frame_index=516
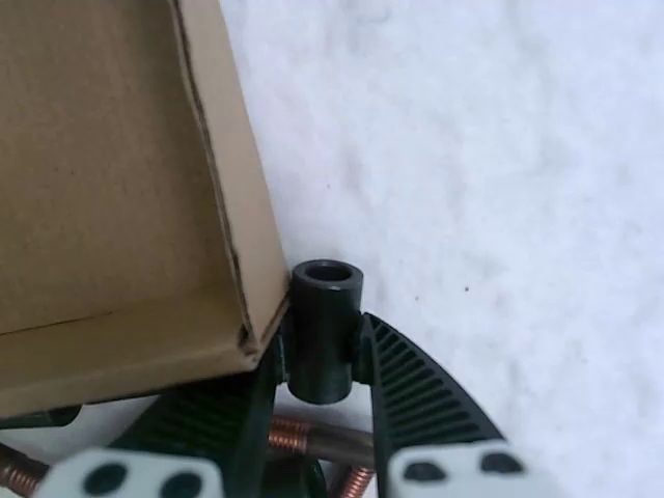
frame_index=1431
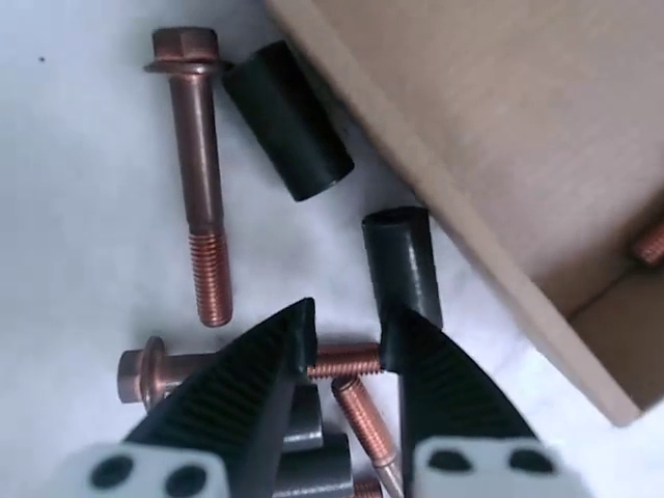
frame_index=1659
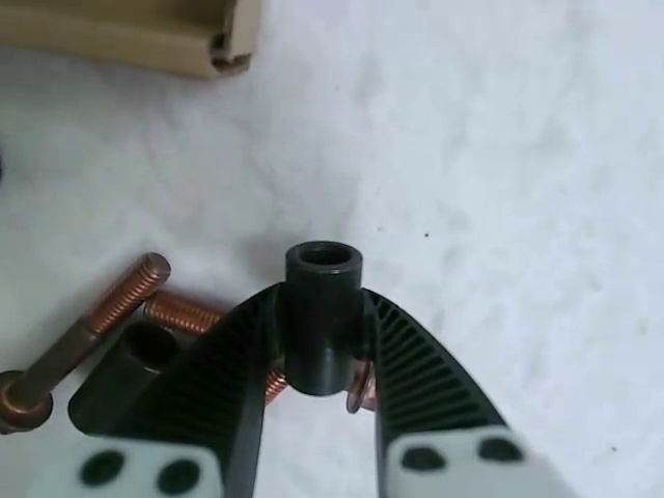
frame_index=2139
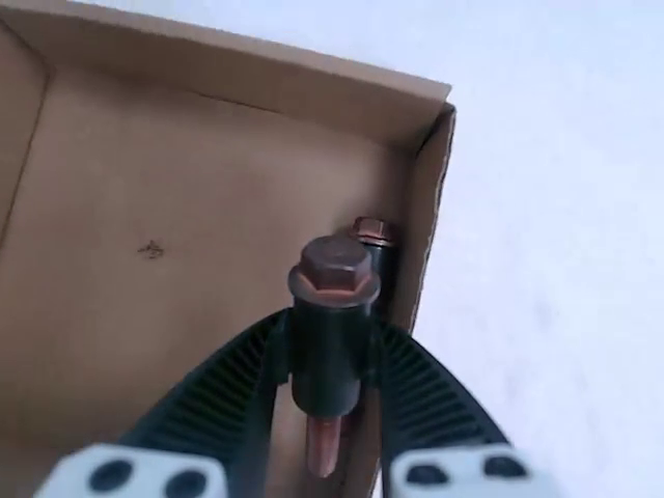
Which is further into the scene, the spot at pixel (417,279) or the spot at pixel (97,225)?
the spot at pixel (97,225)
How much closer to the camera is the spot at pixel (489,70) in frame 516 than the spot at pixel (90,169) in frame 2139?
74 mm
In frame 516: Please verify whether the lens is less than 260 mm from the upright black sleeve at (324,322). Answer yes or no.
yes
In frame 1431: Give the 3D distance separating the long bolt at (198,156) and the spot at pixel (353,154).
40 mm
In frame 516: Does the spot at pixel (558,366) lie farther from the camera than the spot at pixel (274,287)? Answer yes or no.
yes
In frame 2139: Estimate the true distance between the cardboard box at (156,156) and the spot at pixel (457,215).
120 mm
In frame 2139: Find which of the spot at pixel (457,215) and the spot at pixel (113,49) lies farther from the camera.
the spot at pixel (457,215)
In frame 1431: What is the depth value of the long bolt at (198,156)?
114 mm
